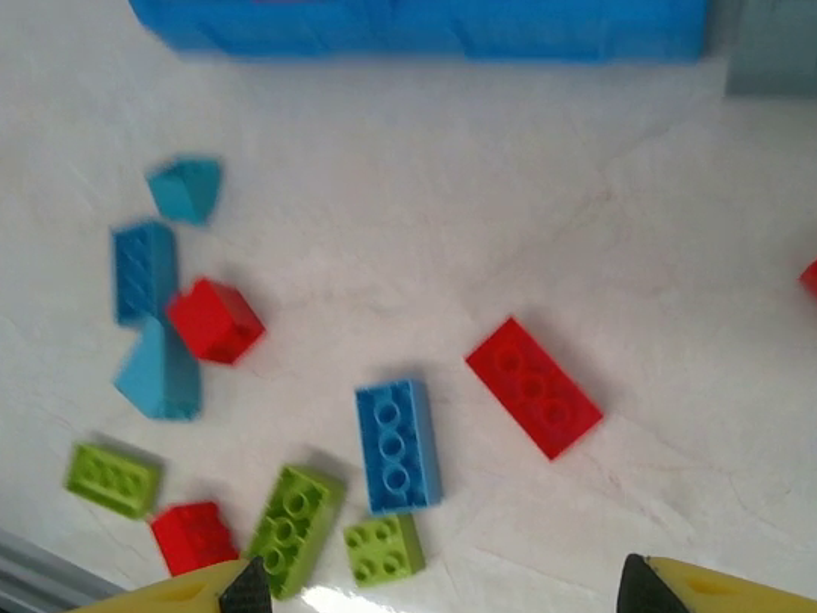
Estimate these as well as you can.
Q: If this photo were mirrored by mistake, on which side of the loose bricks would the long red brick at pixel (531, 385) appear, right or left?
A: left
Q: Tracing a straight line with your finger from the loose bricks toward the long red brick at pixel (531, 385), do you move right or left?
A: right
